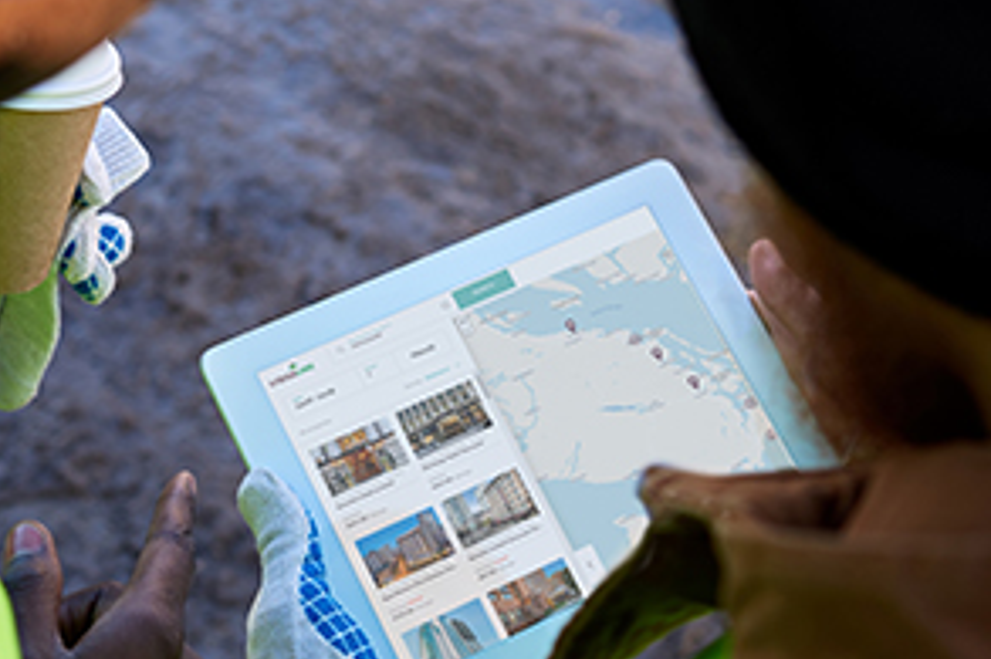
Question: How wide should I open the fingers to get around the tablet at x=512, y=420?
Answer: Roughly 23.5 centimeters.

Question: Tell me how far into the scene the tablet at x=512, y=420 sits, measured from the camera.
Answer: Roughly 82.2 centimeters.

